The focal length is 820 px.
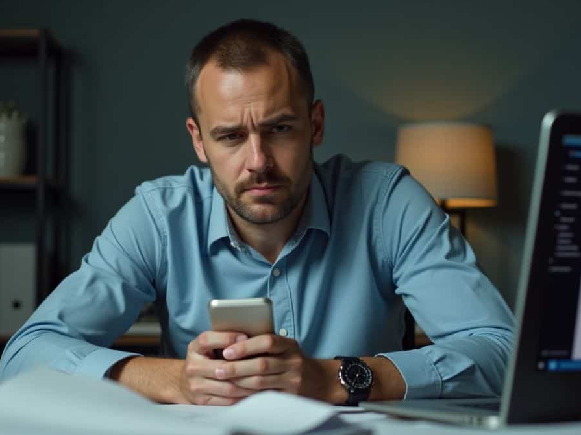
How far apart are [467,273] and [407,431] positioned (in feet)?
2.61

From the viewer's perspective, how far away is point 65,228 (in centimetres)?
327

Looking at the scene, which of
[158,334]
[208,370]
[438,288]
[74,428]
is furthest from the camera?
[158,334]

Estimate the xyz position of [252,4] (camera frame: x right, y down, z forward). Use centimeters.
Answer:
(-15, -87, 335)

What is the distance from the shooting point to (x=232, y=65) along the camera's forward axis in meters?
1.49

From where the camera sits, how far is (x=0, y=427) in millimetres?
618

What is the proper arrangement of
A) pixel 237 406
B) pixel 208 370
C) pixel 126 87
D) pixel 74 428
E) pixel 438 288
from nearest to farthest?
pixel 74 428
pixel 237 406
pixel 208 370
pixel 438 288
pixel 126 87

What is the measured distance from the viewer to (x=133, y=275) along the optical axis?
1524mm

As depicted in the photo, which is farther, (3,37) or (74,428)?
(3,37)

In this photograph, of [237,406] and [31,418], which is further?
[237,406]

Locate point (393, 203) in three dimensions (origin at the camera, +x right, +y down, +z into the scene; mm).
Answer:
(196, -27, 1571)

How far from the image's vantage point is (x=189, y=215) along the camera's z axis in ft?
5.22

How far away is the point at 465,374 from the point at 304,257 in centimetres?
47

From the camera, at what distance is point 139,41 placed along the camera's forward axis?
332 cm

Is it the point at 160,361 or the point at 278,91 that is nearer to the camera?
the point at 160,361

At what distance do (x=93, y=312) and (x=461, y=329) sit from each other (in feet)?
2.04

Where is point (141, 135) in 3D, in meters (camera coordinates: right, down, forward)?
(-0.60, -0.33, 3.31)

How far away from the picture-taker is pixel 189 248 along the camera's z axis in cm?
158

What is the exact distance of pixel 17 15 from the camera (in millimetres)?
3294

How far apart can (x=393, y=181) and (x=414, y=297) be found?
273 millimetres

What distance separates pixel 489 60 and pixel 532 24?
23 centimetres

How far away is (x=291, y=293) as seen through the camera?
1.54 m

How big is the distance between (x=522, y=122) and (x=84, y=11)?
1.85 metres
